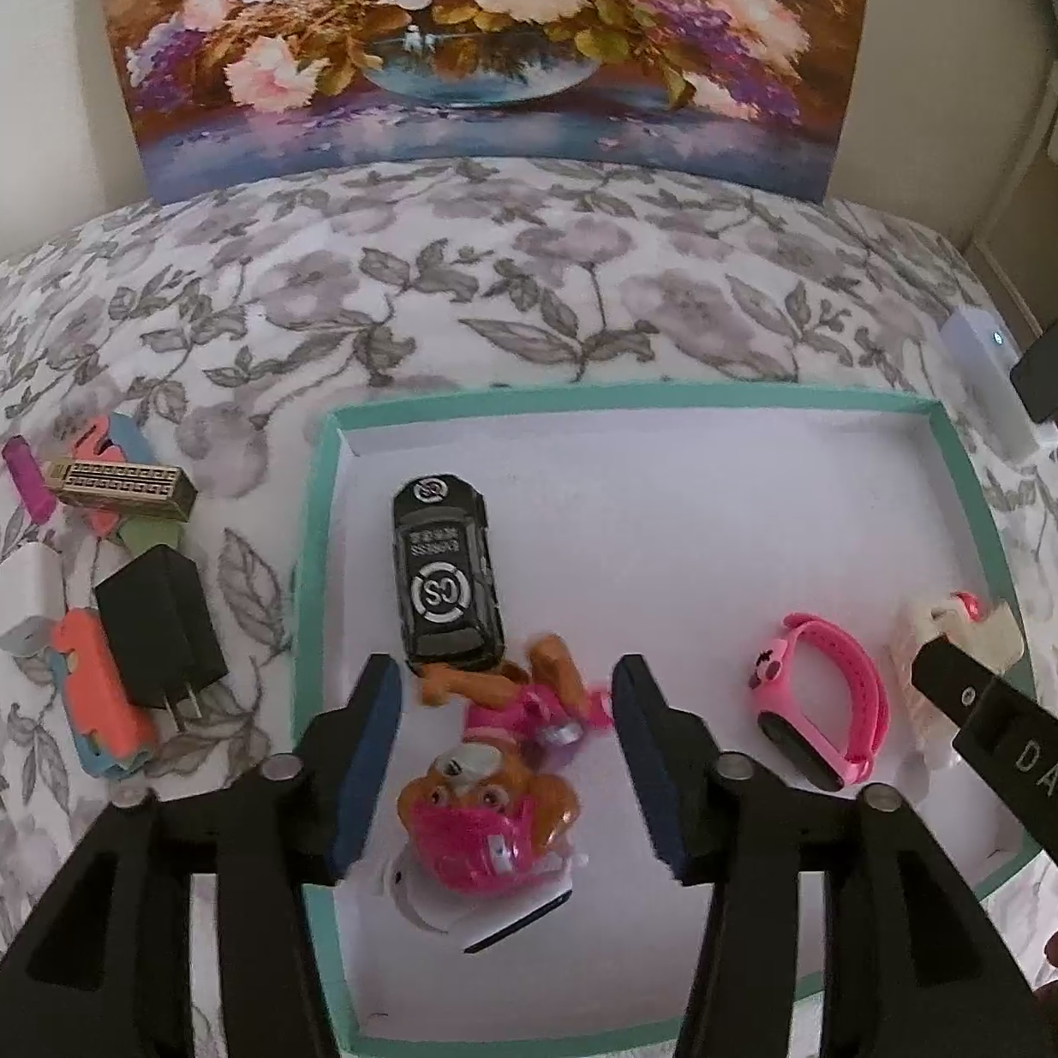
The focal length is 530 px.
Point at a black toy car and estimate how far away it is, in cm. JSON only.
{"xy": [450, 615], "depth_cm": 15.7}
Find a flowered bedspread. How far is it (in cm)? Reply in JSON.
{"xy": [221, 317], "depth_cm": 26.1}
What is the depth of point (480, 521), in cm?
18.5
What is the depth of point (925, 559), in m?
0.189
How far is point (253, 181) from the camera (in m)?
0.337
